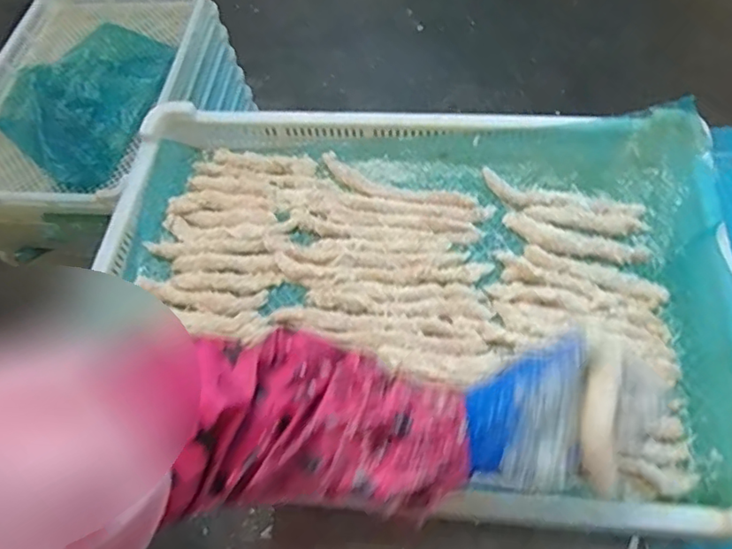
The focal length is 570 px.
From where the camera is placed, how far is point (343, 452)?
320 millimetres

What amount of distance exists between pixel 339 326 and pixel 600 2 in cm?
211.8

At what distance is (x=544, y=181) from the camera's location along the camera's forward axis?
60.3 centimetres

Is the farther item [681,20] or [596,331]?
[681,20]

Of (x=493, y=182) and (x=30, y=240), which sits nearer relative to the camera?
(x=493, y=182)

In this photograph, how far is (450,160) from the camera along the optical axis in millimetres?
636

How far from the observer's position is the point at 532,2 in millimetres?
2133

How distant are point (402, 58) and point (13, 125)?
4.552 ft

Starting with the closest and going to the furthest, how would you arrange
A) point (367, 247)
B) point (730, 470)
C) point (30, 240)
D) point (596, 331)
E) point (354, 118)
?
point (596, 331) < point (730, 470) < point (367, 247) < point (354, 118) < point (30, 240)

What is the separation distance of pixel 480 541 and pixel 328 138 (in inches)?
17.18

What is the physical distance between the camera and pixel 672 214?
547 mm

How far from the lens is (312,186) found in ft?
2.03

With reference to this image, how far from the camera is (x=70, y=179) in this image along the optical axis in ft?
3.50

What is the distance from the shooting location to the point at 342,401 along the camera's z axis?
333 mm

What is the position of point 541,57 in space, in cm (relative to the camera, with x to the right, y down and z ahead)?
(64.1, -79.4, 204.6)

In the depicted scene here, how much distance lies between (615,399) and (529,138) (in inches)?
12.99

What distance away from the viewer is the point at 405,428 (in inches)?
12.77

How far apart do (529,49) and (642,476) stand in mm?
1931

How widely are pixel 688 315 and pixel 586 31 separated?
1.91 metres

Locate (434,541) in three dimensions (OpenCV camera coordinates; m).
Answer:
(0.062, 0.237, 0.516)

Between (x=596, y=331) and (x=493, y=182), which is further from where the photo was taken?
(x=493, y=182)

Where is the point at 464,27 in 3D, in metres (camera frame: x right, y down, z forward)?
(0.375, -0.937, 2.137)

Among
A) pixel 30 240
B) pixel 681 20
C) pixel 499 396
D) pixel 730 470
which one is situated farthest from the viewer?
pixel 681 20
